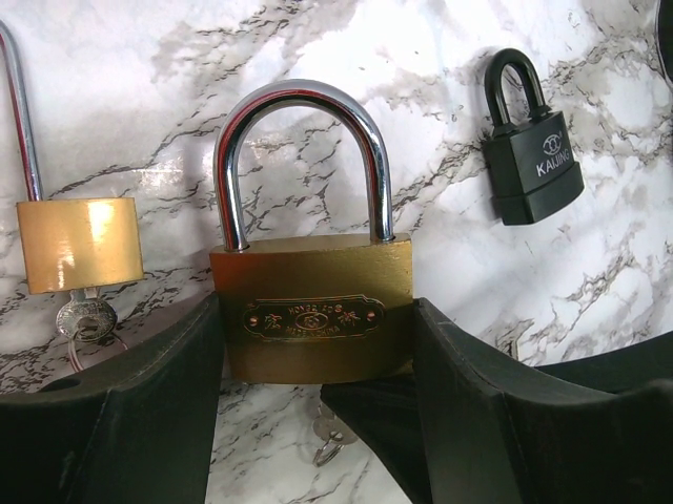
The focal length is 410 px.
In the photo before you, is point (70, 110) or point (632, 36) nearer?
point (70, 110)

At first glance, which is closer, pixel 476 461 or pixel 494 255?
pixel 476 461

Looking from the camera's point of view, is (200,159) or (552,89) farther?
(552,89)

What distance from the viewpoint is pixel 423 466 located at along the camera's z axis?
146mm

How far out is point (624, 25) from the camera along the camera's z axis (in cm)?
29.8

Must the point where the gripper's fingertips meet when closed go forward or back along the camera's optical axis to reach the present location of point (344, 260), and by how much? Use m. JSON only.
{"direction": "back", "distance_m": 0.019}

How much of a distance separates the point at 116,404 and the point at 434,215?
172mm

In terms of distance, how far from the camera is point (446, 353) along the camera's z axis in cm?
9.7

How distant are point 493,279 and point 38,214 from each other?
0.216 metres

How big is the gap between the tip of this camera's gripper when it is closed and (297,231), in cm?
3.7

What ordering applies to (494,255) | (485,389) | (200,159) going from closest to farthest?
1. (485,389)
2. (200,159)
3. (494,255)

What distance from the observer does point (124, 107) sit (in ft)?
0.432

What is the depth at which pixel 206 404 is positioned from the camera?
0.377ft

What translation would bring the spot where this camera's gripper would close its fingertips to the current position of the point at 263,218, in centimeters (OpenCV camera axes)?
(-2.3, -3.4, 1.2)

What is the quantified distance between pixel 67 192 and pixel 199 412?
0.078 metres

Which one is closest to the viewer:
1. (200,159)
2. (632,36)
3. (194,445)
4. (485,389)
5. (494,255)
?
(485,389)

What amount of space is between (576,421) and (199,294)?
0.426 ft

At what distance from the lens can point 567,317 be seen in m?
0.287

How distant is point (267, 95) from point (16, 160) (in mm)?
75

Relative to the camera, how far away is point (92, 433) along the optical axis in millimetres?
62

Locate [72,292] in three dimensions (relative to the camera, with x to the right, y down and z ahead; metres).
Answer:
(-0.080, 0.011, 0.122)

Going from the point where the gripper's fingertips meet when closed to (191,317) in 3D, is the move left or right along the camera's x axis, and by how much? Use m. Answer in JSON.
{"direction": "left", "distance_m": 0.037}

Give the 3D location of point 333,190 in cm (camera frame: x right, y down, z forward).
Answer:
(-0.2, -2.8, 17.7)

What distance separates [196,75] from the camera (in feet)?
0.469

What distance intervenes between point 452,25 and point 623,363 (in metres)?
0.173

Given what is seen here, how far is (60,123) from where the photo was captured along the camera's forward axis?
0.403ft

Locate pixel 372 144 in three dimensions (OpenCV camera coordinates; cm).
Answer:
(1.0, -3.4, 12.5)
